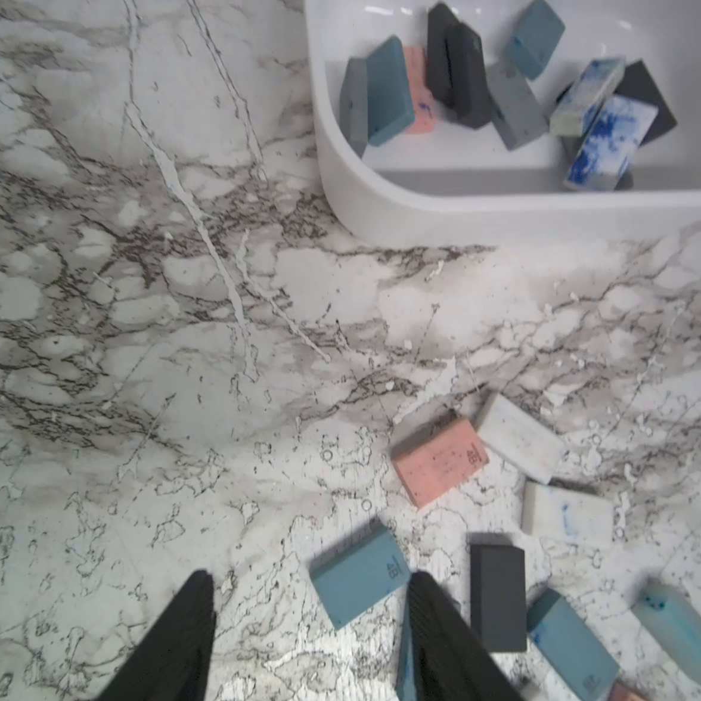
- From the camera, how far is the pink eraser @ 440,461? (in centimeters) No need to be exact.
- It's roughly 20 centimeters from the lens.
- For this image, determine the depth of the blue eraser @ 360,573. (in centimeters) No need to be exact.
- 19 centimeters, roughly.
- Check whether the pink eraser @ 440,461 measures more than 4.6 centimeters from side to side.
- No
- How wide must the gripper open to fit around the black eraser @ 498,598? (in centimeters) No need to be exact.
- About 3 centimeters, judging by the image.
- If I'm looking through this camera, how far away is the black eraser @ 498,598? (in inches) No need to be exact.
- I'd say 8 inches.
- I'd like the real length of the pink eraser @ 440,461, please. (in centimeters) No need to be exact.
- Roughly 4 centimeters.
